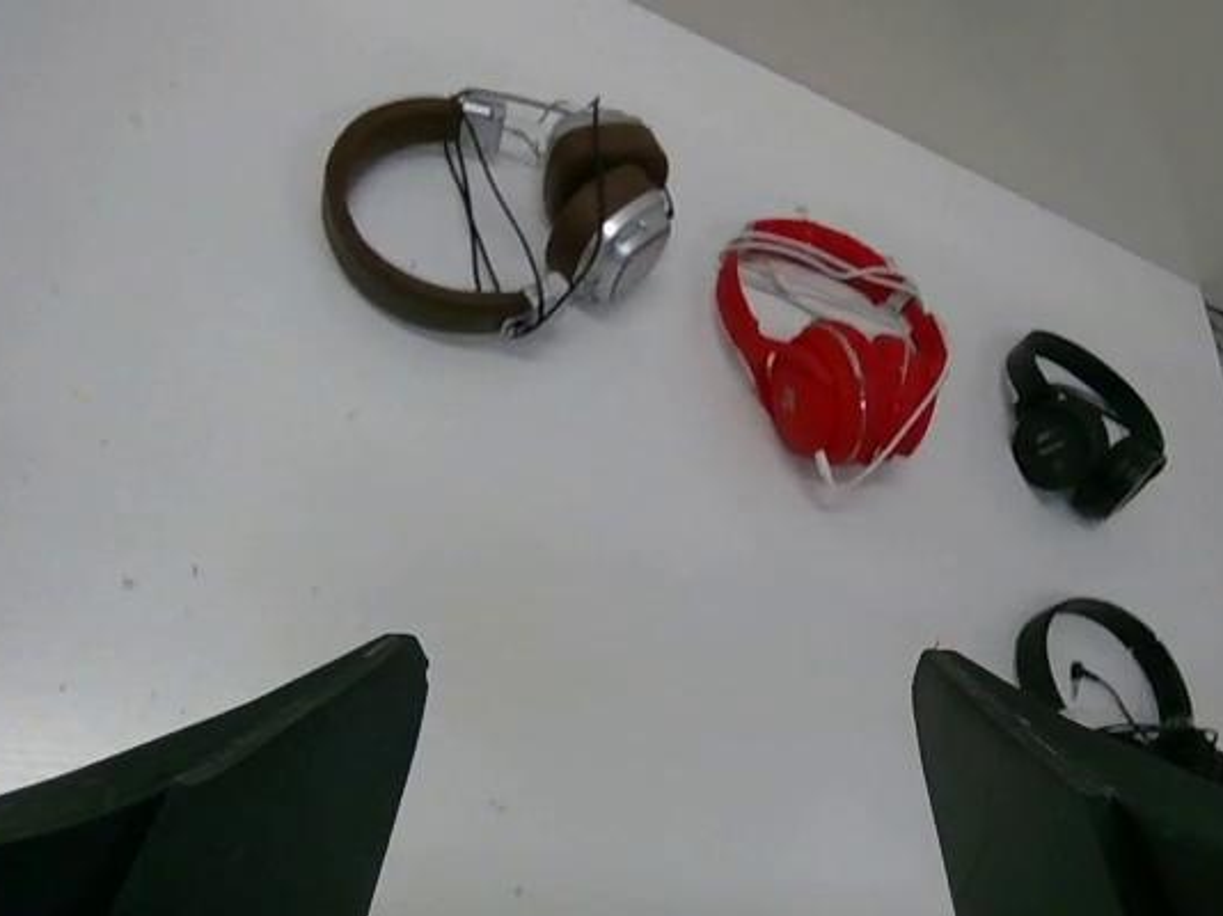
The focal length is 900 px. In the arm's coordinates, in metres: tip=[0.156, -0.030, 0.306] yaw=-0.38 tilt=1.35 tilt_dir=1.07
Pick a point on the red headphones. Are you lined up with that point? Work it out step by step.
Red headphones: pixel (846, 395)
Where the gripper would land if lowered vertically: (369, 849)
Gap right in the picture: about 0.222 m
Gap up in the picture: about 0.269 m
Picture right, in the arm's axes = (cos(yaw), sin(yaw)) = (cos(-0.38), sin(-0.38)) = (0.929, -0.371)
Picture up, in the arm's axes = (-sin(yaw), cos(yaw)) = (0.371, 0.929)
Move = gap right * picture right + gap up * picture up = 0.222 * (0.929, -0.371) + 0.269 * (0.371, 0.929) = (0.306, 0.168) m
Goal = tip + move = (0.156, -0.030) + (0.306, 0.168) = (0.462, 0.138) m
Length of the move = sqrt(0.306^2 + 0.168^2) = 0.349 m
Lined up (within 0.02 m)? 0.349 >= 0.02, so no
